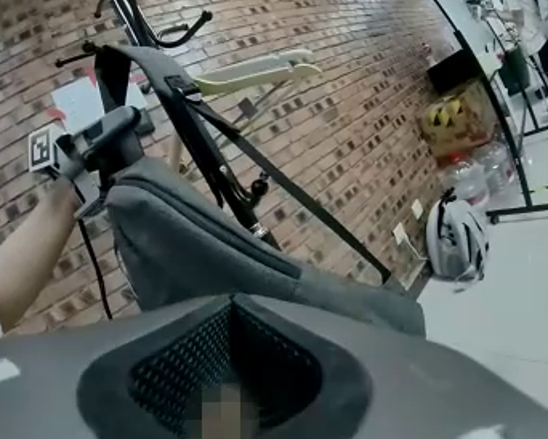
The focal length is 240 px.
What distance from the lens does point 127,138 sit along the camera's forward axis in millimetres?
301

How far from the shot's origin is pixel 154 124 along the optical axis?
28.45 inches

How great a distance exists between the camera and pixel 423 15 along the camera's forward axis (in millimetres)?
1889

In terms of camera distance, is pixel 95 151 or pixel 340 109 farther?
pixel 340 109

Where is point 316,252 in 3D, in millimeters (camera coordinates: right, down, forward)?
(175, 136, 1010)

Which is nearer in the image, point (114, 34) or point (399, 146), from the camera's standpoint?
point (114, 34)

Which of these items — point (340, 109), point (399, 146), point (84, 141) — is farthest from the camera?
point (399, 146)

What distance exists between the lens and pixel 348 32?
1232 millimetres

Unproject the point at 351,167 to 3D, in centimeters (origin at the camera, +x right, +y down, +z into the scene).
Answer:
(37.4, -24.0, 112.9)

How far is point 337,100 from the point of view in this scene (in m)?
1.120

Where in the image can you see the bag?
[191,239]

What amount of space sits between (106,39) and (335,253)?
129.5cm

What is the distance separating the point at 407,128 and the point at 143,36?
1556 mm

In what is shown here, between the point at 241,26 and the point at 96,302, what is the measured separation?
4.124 ft

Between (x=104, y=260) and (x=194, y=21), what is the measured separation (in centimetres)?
101.7

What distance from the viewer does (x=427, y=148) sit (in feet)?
4.901

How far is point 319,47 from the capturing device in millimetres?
1101

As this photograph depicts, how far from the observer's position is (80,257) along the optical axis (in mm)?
617
